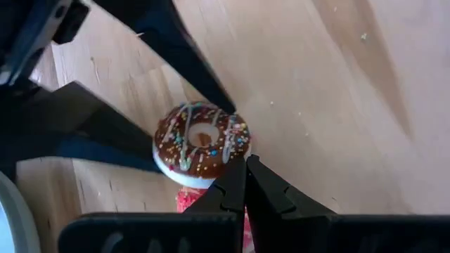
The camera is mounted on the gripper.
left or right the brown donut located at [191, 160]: left
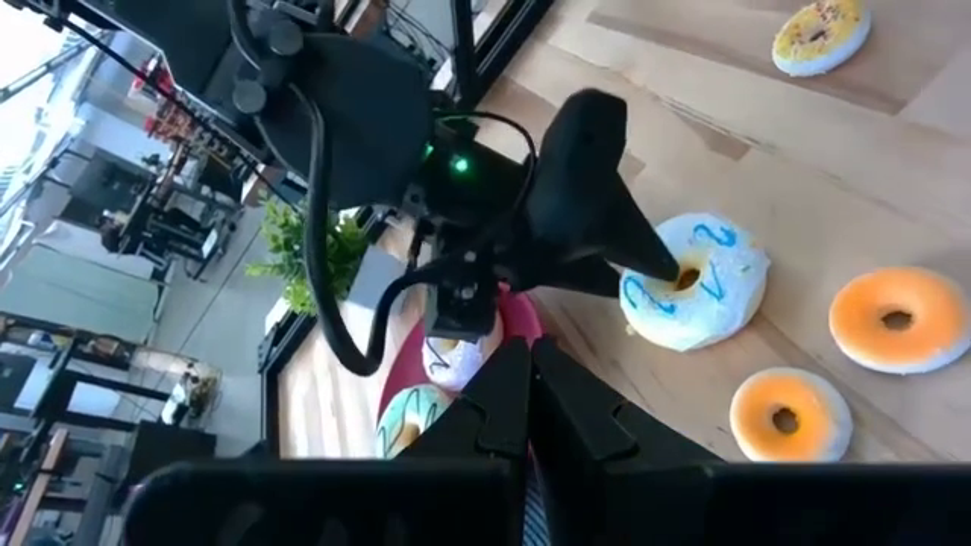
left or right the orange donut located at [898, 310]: right
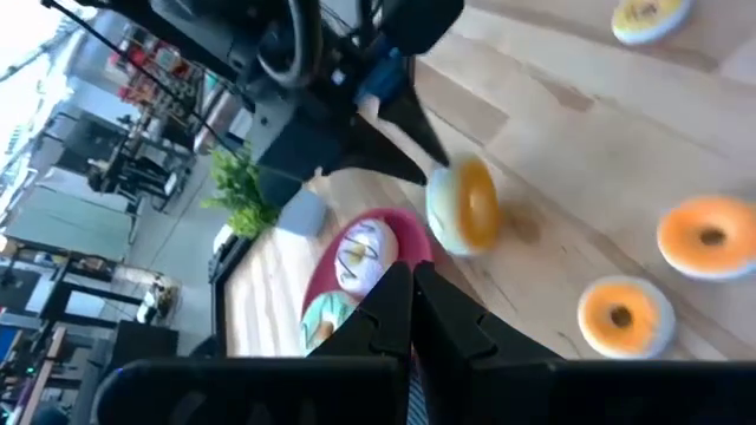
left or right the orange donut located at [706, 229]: right
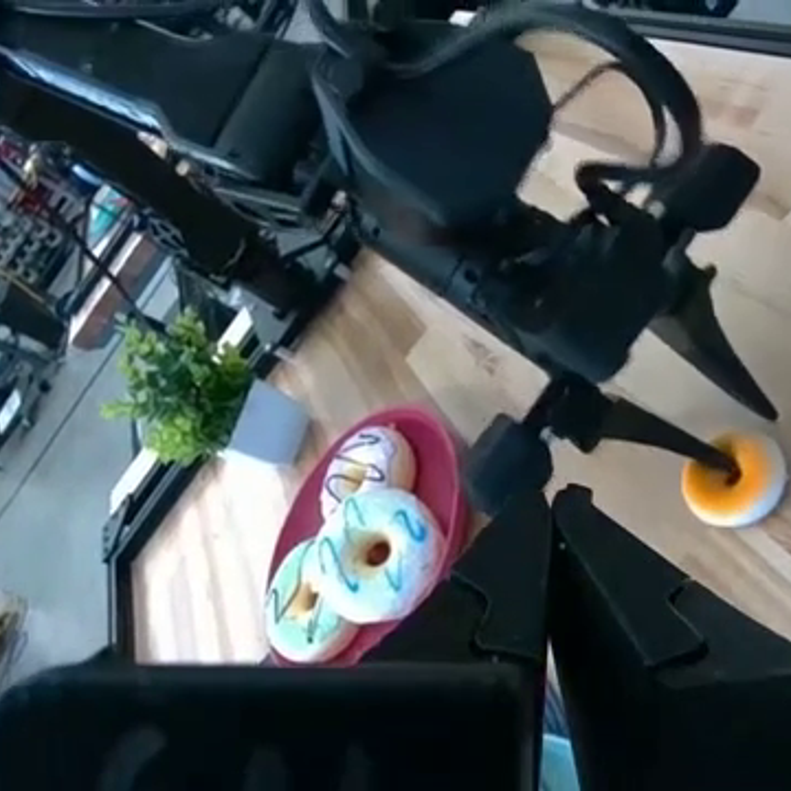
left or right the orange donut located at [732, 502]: right
